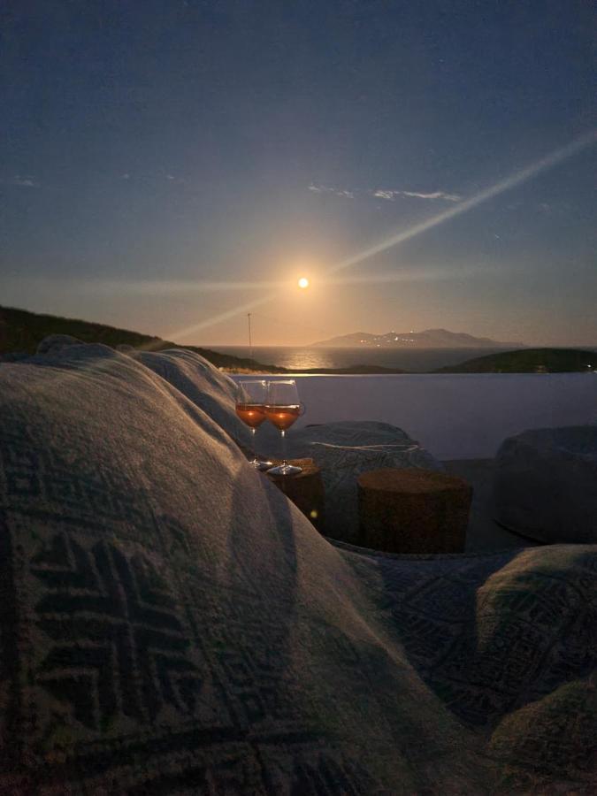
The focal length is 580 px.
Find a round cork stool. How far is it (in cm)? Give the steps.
Pixel: (413, 511)
Opposite edges: (358, 507), (468, 515)
Size in pixels = √((468 - 358)² + (515 - 507)²) = 110 px
True size ≈ 33.0 cm
Distance = focal length × true size / size in pixels = 580 × 33.0 / 110 = 174.0 cm
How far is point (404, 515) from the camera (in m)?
1.73
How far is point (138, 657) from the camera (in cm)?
62.8
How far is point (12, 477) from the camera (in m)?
0.66
